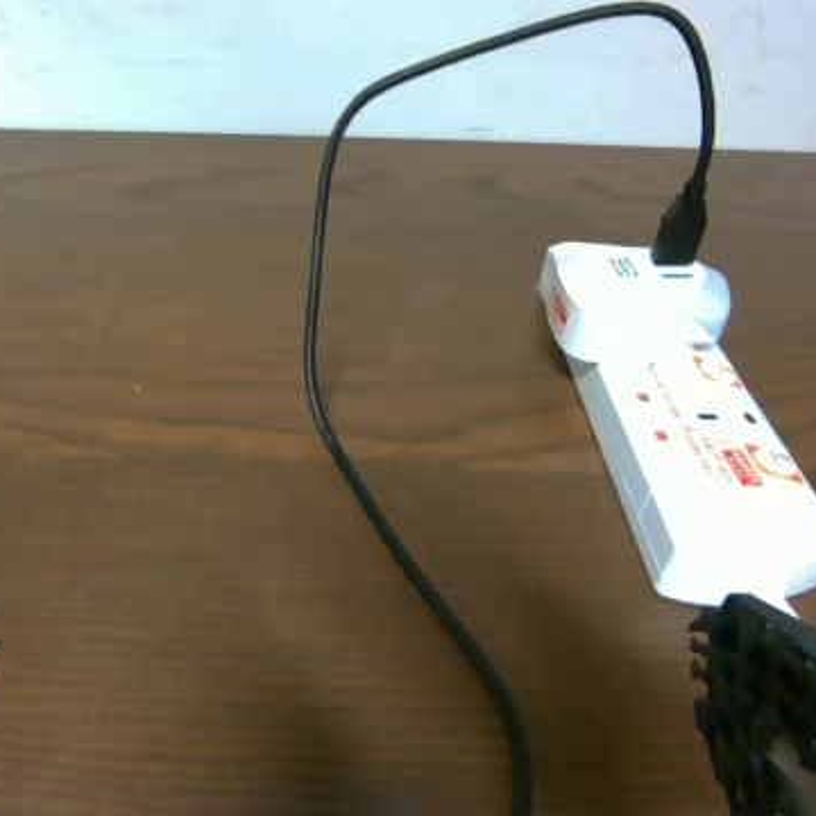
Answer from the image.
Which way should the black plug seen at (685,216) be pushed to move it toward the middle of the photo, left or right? left
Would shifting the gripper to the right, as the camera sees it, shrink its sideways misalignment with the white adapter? yes
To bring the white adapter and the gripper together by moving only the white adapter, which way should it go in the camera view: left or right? left
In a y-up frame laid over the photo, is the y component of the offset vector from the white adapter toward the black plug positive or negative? positive
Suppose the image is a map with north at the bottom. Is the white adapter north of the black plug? yes
